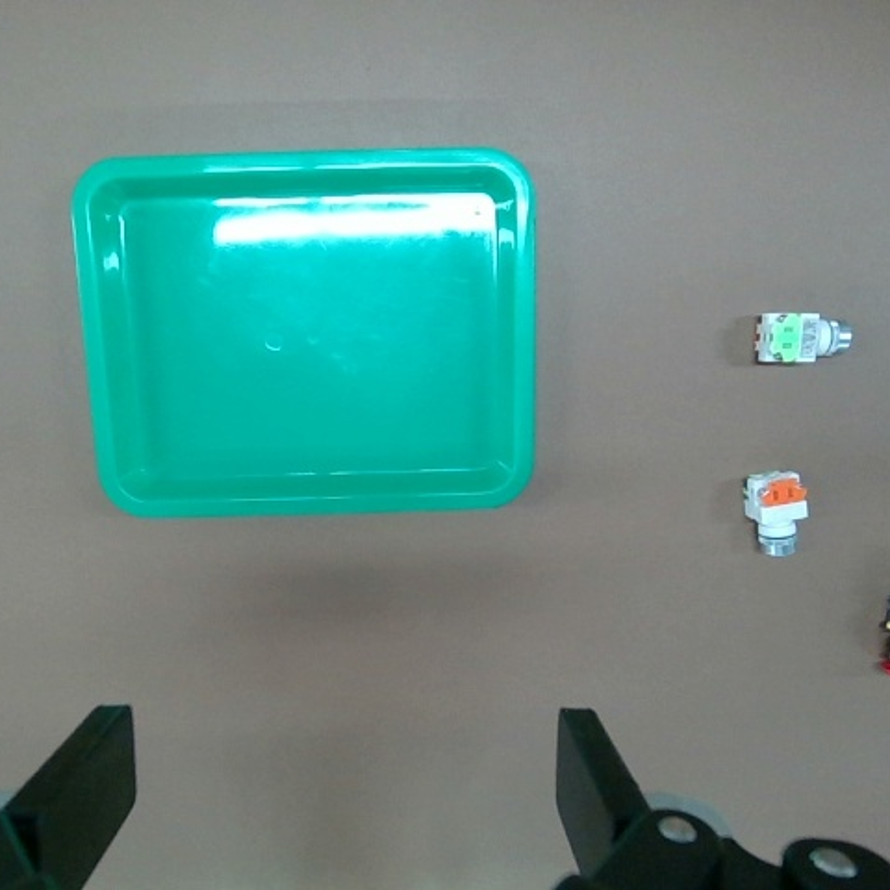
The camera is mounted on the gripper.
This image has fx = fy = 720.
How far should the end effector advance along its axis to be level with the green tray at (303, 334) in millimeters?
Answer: 404
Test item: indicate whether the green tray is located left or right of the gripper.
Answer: left
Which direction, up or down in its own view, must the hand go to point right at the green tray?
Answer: up
